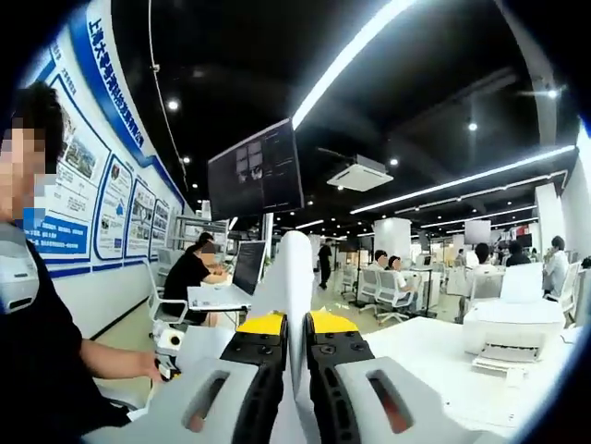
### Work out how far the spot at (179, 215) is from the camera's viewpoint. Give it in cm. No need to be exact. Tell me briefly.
The depth of the spot at (179, 215) is 423 cm.

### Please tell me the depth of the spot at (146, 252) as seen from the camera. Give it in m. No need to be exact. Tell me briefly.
The estimated depth of the spot at (146, 252) from the camera is 2.57 m.

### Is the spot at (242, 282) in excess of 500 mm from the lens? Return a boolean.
true

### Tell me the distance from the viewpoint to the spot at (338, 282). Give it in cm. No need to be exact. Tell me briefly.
The estimated depth of the spot at (338, 282) from the camera is 495 cm.

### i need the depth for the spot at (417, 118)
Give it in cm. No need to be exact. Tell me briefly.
The distance between the lens and the spot at (417, 118) is 200 cm.

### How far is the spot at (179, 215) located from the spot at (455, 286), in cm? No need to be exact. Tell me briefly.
The spot at (179, 215) and the spot at (455, 286) are 730 cm apart.

